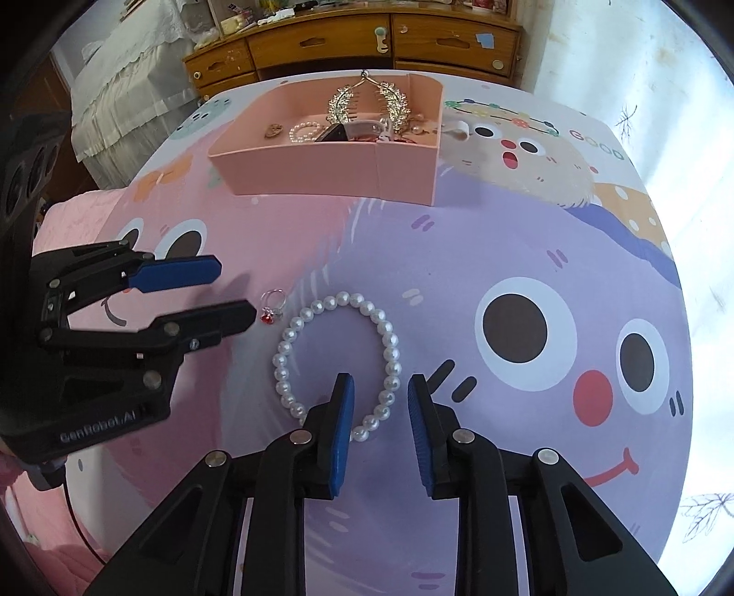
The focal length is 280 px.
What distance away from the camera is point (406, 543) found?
0.352 feet

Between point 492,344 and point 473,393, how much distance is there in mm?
29

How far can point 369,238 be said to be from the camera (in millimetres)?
173

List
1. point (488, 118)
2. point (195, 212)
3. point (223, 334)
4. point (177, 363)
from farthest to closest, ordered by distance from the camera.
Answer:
1. point (488, 118)
2. point (195, 212)
3. point (223, 334)
4. point (177, 363)

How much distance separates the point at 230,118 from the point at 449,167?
0.308 m

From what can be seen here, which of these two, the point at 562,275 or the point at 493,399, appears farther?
the point at 562,275

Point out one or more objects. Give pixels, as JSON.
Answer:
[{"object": "ring", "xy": [273, 306]}]

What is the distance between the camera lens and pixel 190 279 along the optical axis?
0.137 meters

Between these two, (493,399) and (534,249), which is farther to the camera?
(534,249)

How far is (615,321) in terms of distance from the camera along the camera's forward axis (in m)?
0.140

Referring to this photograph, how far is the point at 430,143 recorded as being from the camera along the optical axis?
0.203 metres

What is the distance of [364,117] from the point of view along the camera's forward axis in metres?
0.228

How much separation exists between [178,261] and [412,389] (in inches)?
5.53

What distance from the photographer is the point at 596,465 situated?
11.0 centimetres

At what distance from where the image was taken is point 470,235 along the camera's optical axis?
0.169m

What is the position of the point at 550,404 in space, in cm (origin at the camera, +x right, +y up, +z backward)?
(9.3, -4.9, -12.8)

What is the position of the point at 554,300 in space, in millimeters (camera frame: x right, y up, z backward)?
(108, 9, -149)

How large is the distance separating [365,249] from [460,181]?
0.307 ft
